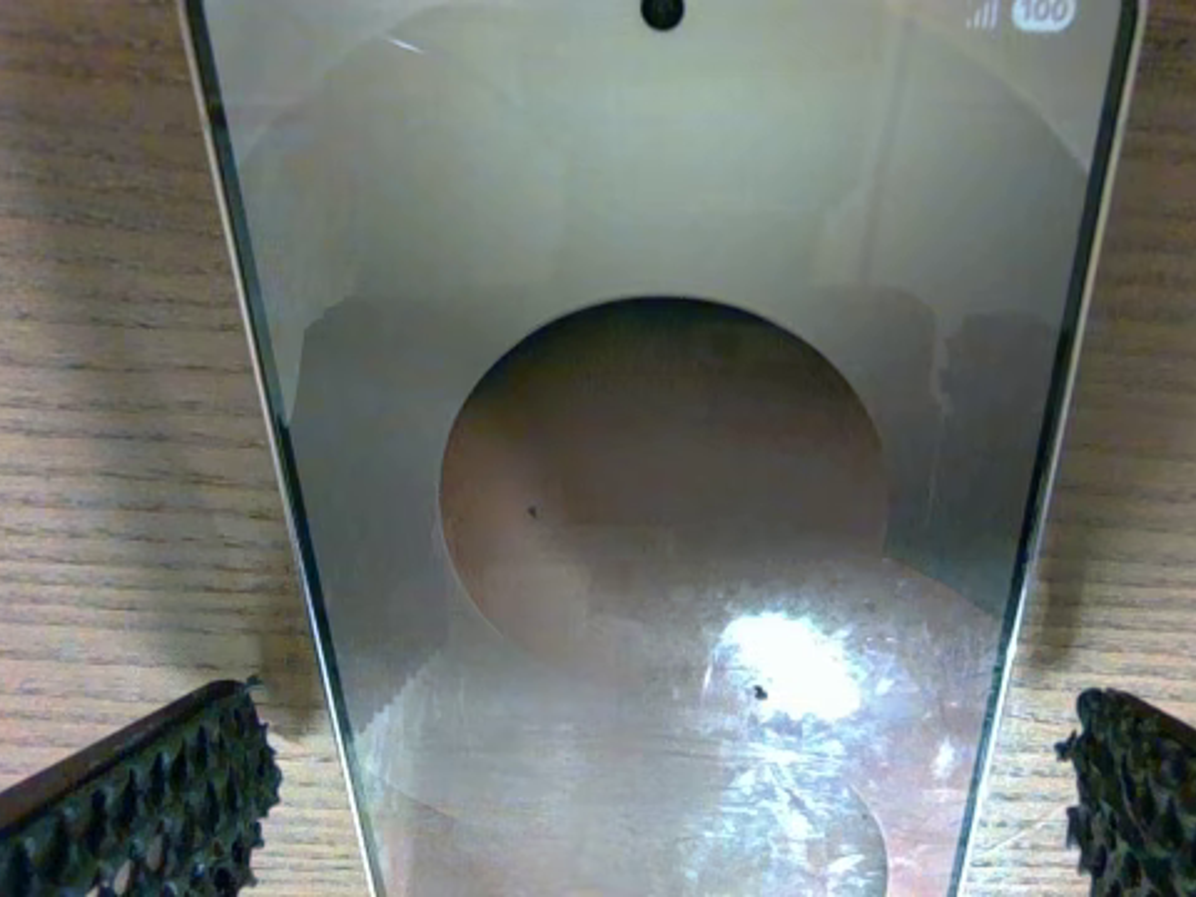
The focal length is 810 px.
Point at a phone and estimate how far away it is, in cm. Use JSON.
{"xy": [664, 245], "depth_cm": 7.8}
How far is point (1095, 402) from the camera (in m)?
0.089
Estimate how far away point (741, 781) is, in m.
0.105
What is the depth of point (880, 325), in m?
0.081
